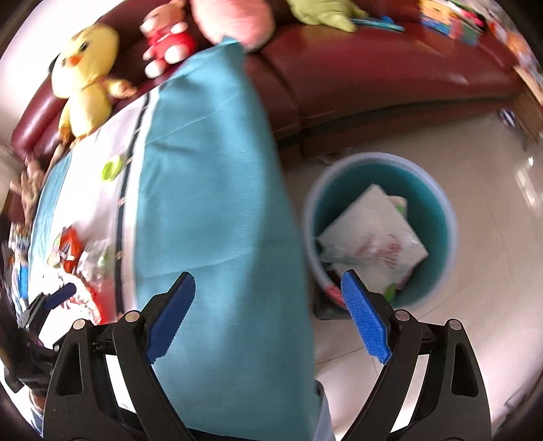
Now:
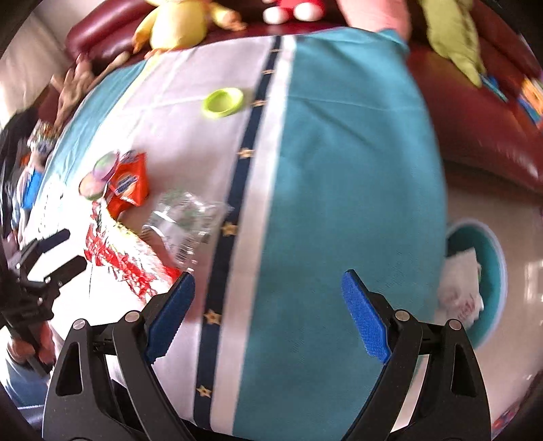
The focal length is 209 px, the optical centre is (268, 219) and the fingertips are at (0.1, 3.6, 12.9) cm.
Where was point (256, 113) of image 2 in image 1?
[128, 169]
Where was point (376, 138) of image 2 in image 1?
[200, 143]
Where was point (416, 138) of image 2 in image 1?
[233, 121]
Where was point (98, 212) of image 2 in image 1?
[60, 273]
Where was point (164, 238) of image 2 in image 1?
[85, 272]
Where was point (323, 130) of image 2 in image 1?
[162, 160]
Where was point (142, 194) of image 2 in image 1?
[76, 251]
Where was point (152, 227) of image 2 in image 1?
[82, 269]
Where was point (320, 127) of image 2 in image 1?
[161, 158]
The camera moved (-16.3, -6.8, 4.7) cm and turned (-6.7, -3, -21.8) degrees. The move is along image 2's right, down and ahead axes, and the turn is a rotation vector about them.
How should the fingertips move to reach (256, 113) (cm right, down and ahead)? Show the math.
Same point in image 1: (128, 169)
Lens distortion: too large to triangulate
Depth by eye ≈ 25.2 cm
Right of the camera ≈ -1.6 cm
Down from the camera ≈ -14.0 cm
From the fingertips = (right, down, depth) − fingertips = (-1.6, -14.0, 25.2) − (0.1, 3.6, 12.9) = (-1.7, -17.6, 12.3) cm
Between the fingers? no
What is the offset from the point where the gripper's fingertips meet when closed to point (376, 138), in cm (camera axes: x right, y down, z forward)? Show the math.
Same point in image 1: (200, 143)
Lens distortion: too large to triangulate
Depth by eye ≈ 21.6 cm
Right of the camera ≈ 13.2 cm
Down from the camera ≈ -9.8 cm
From the fingertips = (right, down, depth) − fingertips = (13.2, -9.8, 21.6) − (0.1, 3.6, 12.9) = (13.1, -13.4, 8.7) cm
Between the fingers? no
